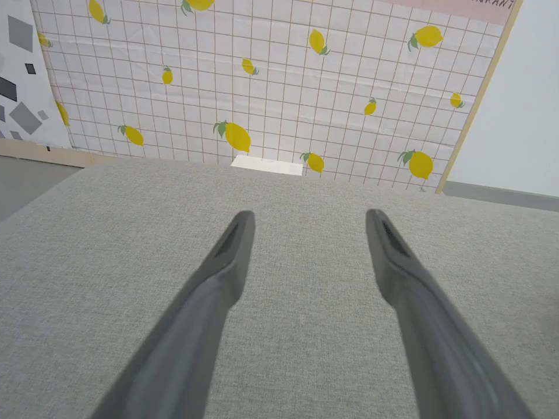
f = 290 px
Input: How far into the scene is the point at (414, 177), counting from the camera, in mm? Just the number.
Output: 911
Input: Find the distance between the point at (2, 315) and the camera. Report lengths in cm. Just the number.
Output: 21.4
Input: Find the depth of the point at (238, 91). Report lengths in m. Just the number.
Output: 0.832
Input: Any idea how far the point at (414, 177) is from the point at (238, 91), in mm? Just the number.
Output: 618
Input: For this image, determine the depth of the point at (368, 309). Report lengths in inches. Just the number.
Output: 9.1
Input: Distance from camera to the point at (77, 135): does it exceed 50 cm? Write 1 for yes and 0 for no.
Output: 1
